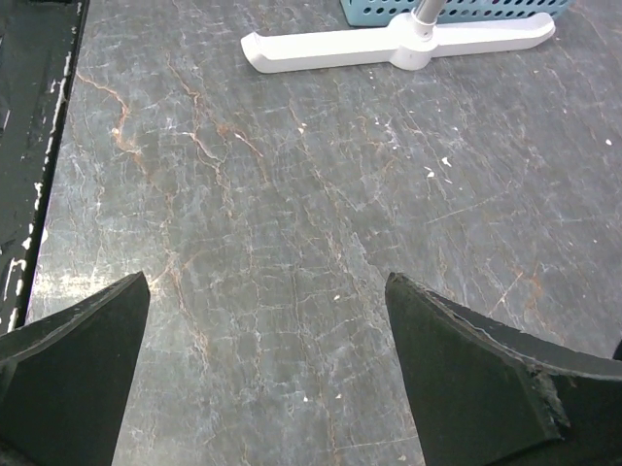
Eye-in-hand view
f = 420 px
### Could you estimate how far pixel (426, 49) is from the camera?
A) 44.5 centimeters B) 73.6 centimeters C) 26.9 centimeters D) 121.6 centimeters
A

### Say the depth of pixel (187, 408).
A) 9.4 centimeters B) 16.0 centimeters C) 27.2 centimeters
C

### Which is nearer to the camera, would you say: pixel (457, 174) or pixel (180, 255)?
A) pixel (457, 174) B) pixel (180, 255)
B

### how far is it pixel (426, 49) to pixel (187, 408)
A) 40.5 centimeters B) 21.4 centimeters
A

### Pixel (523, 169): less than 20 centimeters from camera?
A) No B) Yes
A

